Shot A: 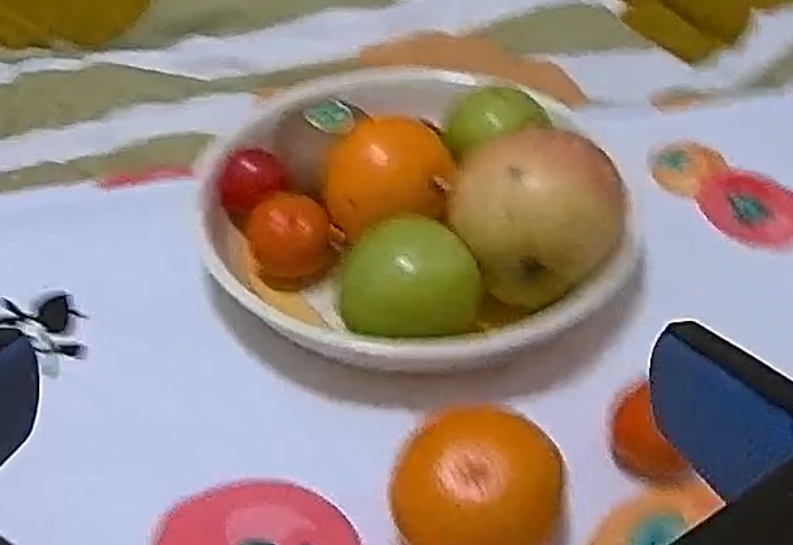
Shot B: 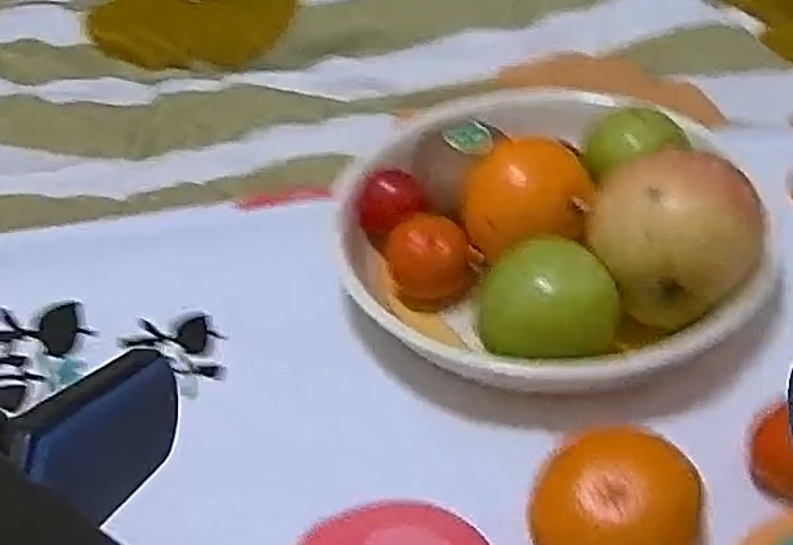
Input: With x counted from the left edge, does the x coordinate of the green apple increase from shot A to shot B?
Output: yes
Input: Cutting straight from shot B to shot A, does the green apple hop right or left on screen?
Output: left
